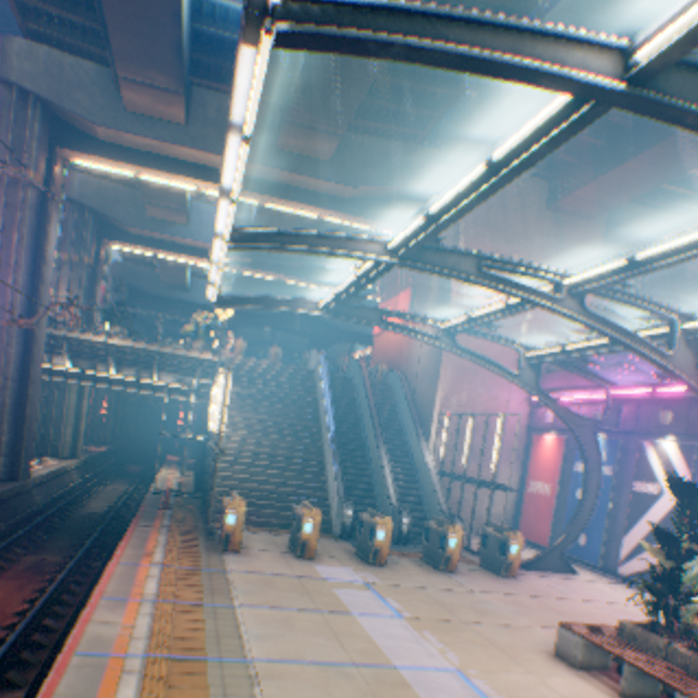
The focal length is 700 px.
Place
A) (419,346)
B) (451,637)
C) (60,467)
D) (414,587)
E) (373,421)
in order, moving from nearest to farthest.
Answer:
(451,637) < (414,587) < (373,421) < (419,346) < (60,467)

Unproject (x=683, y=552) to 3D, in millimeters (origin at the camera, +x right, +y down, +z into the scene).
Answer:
(5490, 3330, 10757)

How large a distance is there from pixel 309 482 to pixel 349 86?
12.9 meters

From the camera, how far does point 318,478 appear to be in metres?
25.6

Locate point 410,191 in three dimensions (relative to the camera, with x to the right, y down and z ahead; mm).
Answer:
(2615, -6095, 30443)

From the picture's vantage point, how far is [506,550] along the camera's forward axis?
1908cm

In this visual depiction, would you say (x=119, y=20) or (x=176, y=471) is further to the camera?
(x=176, y=471)

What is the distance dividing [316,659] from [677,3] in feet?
61.9

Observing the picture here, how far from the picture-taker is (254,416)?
28.1 metres

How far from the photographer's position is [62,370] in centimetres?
3379

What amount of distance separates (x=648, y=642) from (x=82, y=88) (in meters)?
26.0

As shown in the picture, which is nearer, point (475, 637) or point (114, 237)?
point (475, 637)

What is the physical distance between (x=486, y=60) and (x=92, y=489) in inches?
1366

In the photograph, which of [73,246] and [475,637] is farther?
[73,246]

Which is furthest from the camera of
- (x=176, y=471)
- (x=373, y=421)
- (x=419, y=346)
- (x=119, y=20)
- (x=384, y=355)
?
(x=176, y=471)

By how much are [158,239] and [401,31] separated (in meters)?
38.2

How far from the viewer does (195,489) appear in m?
31.5

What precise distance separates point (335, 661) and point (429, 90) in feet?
68.2

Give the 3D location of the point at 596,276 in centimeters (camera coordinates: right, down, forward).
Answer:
(467, -124, 1344)

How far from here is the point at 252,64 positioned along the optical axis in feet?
22.6

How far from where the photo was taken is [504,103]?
27768mm

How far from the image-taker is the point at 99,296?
42.2 metres

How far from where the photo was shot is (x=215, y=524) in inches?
854
